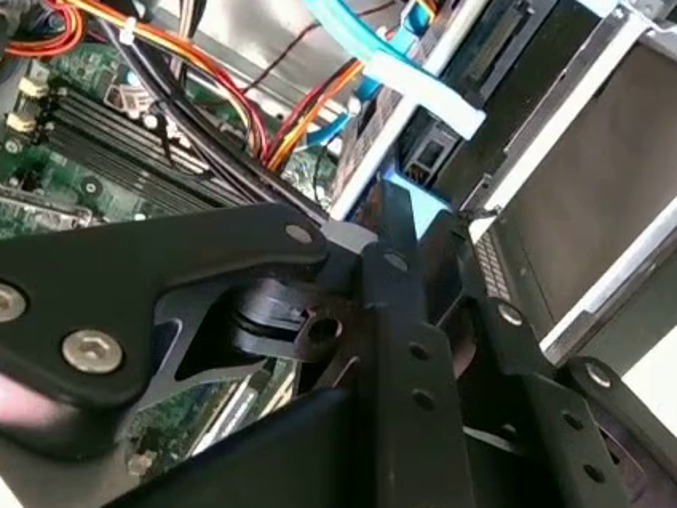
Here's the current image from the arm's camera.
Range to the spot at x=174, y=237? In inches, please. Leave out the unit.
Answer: 3.8
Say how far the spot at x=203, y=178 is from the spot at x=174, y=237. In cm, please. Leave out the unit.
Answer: 25.1
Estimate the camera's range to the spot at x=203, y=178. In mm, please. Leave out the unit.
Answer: 340
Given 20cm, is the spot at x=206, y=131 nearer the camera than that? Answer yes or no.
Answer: No
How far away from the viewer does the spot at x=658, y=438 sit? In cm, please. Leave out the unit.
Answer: 10.4
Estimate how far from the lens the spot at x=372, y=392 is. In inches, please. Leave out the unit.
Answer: 3.2
